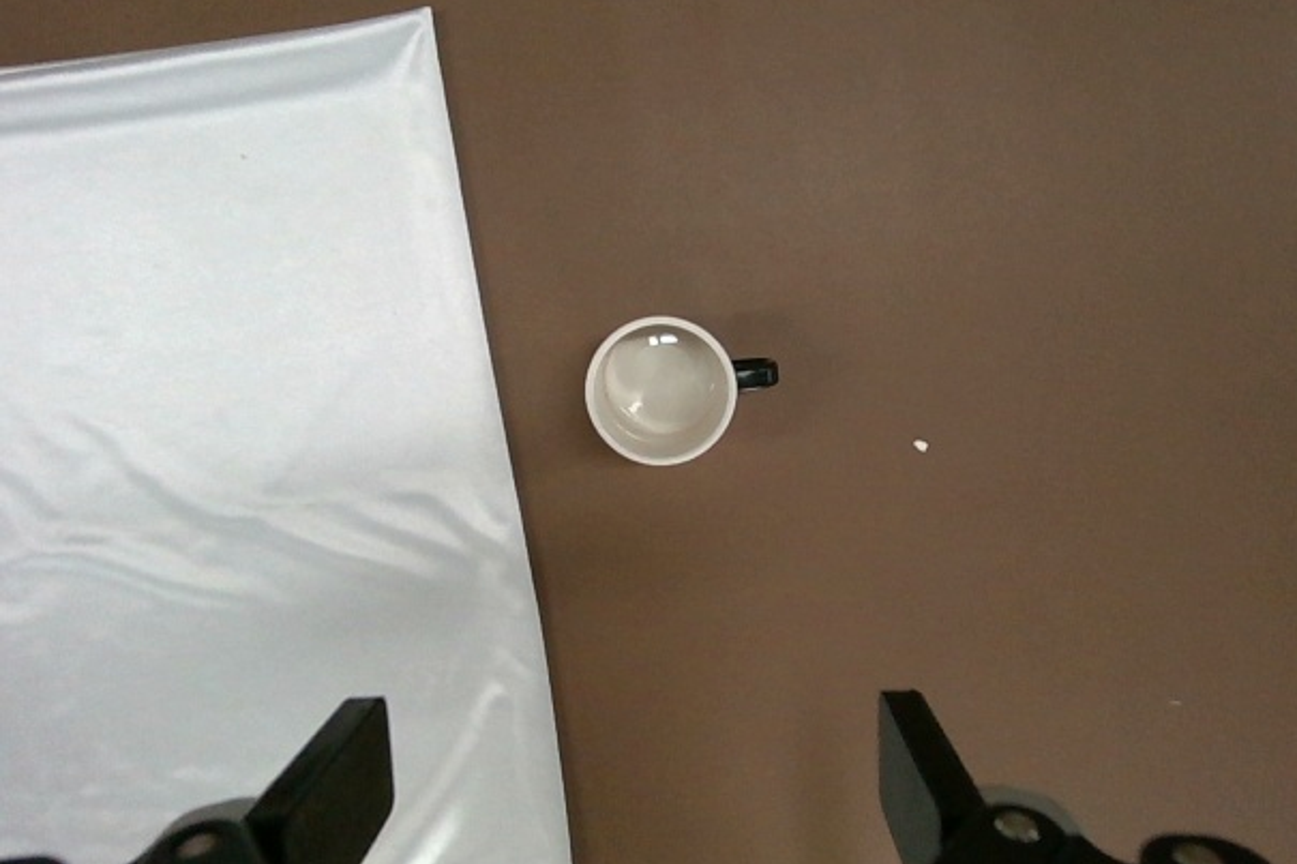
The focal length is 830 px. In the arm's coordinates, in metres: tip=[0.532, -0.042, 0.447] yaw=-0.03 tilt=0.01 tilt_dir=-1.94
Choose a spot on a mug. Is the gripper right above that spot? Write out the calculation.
Mug: at (665, 384)
Going straight down, the gripper lands at: (671, 413)
Offset right in the picture ≈ -0.004 m
Offset up in the picture ≈ 0.020 m
Picture right, in the arm's axes = (cos(yaw), sin(yaw)) = (cos(-0.03), sin(-0.03)) = (1.000, -0.030)
Picture up, in the arm's axes = (-sin(yaw), cos(yaw)) = (0.030, 1.000)
Move = offset right · picture right + offset up · picture up = -0.004 · (1.000, -0.030) + 0.020 · (0.030, 1.000) = (-0.003, 0.020) m
New position = tip + move = (0.532, -0.042) + (-0.003, 0.020) = (0.529, -0.022) m
Distance to move = √((-0.003)² + 0.020²) = 0.02022 m
Lined up (within 0.02 m)? 0.02022 ≥ 0.02, so no
